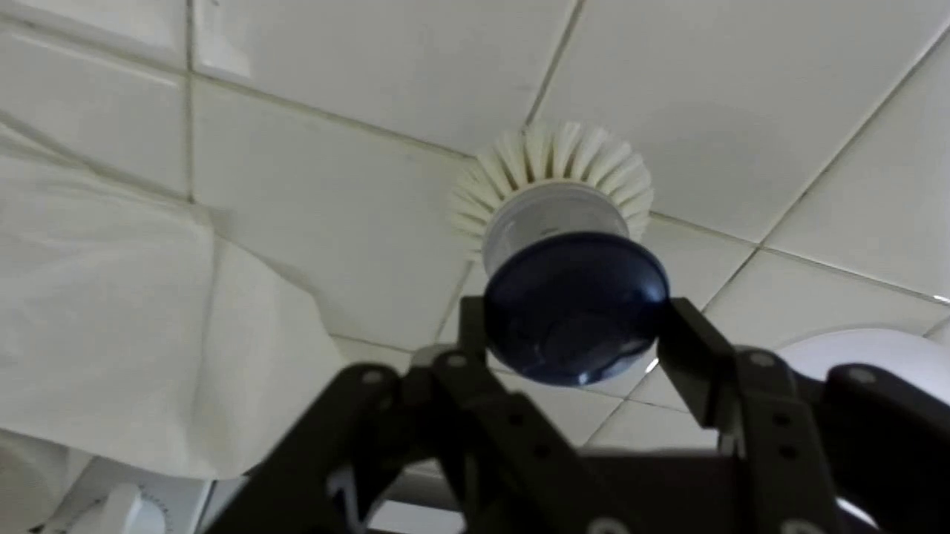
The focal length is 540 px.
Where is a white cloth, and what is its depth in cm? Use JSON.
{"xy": [169, 357], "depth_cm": 24.1}
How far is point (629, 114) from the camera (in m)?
0.187
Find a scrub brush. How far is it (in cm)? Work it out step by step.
Pixel: (542, 156)
Endpoints: (451, 198), (650, 174)
Size in pixels = sqrt((650 - 451)**2 + (198 - 174)**2) = 200 px
Actual size ~ 7.2 cm
Distance = focal length * actual size / size in pixels = 540 * 7.2 / 200 = 19.4 cm
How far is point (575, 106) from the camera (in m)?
0.185
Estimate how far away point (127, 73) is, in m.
0.177
